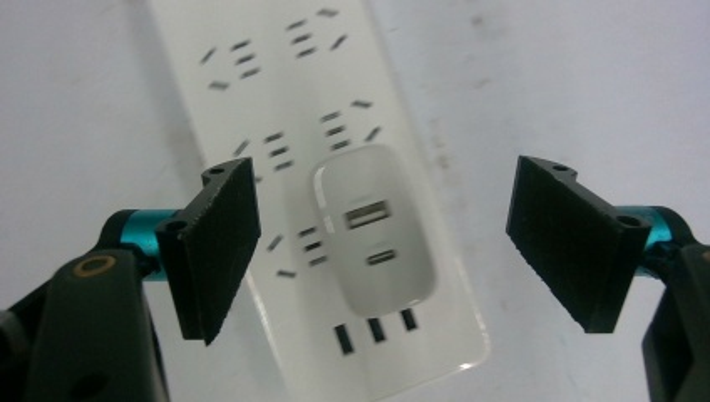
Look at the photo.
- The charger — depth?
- 15.1 centimetres.
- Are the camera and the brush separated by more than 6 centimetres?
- I can't find the brush in this picture.
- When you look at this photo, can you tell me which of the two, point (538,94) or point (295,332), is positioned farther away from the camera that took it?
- Point (538,94).
